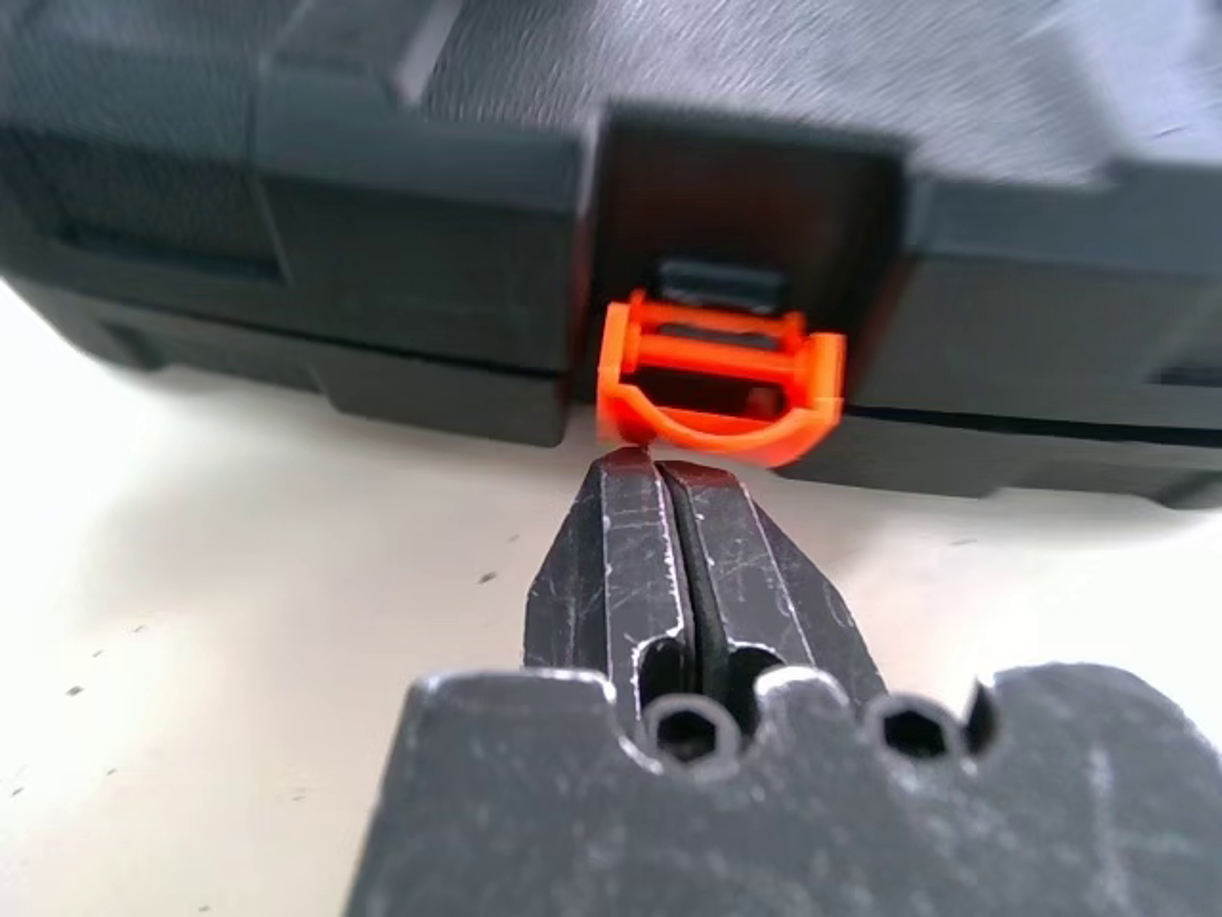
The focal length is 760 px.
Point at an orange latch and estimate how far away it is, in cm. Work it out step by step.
Pixel: (724, 373)
Opposite edges: (598, 364), (843, 399)
Apparent span = sqrt((843 - 598)^2 + (399 - 364)^2) = 247 px
Actual span: about 2.9 cm
Distance from the camera = focal length * actual span / apparent span = 760 * 2.9 / 247 = 8.9 cm
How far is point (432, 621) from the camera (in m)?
0.11
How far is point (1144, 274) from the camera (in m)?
0.08
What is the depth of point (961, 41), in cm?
8.9
